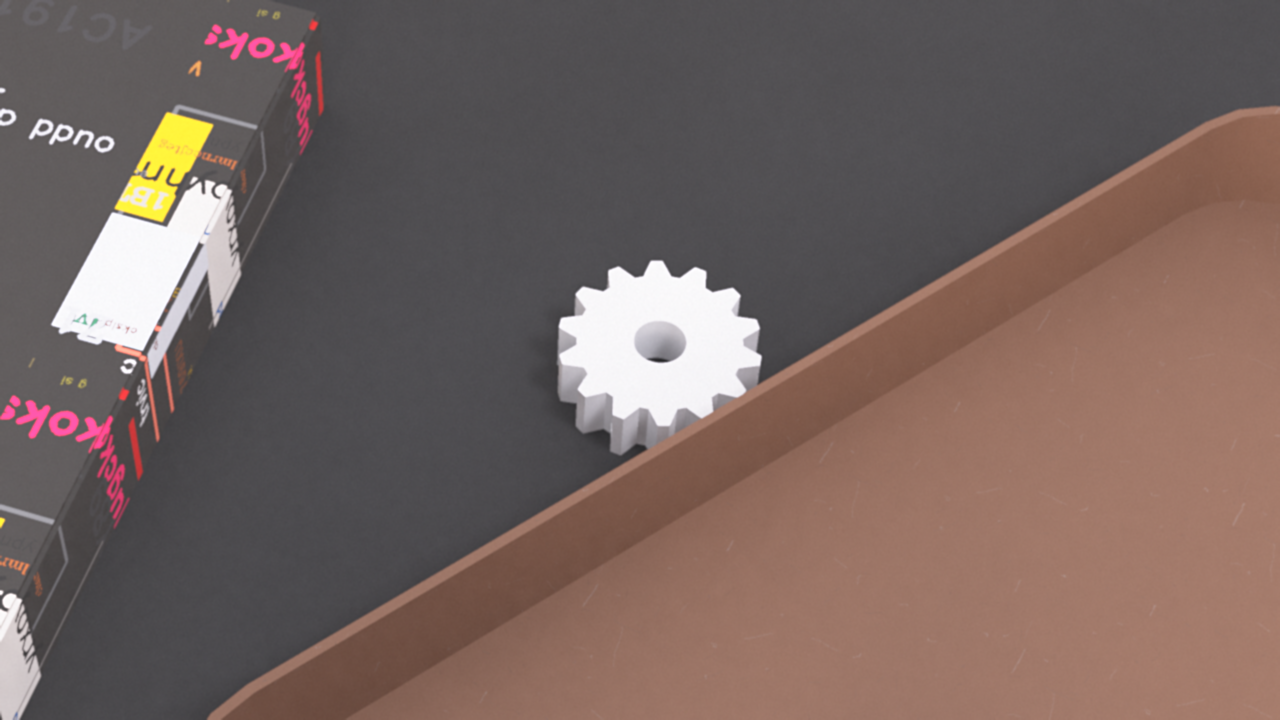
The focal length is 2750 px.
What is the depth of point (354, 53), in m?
0.610
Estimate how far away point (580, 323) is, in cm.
55.3
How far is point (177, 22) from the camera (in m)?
0.574
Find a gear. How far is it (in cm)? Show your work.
Location: (644, 332)
Endpoints: (560, 400), (739, 295)
Apparent span = √((739 - 560)² + (400 - 295)²) = 208 px
Real span ≈ 4.2 cm
Depth = focal length · real span / apparent span = 2750 · 4.2 / 208 = 55.5 cm
